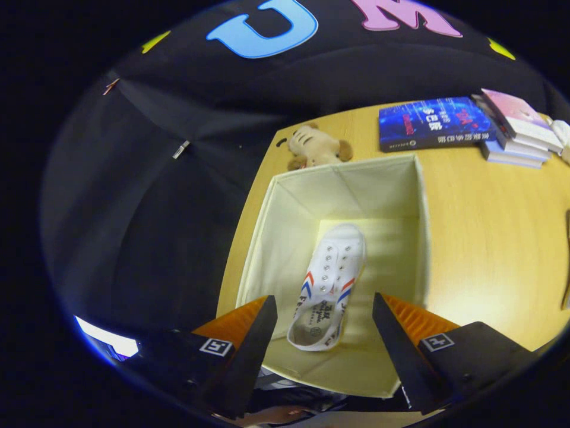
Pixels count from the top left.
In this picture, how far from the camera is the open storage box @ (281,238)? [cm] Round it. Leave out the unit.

29

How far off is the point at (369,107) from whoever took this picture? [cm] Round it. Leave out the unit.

51

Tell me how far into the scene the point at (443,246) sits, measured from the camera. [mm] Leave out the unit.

231

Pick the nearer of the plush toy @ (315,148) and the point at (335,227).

point at (335,227)

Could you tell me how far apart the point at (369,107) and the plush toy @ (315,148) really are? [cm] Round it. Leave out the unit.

31

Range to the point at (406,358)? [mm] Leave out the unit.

54

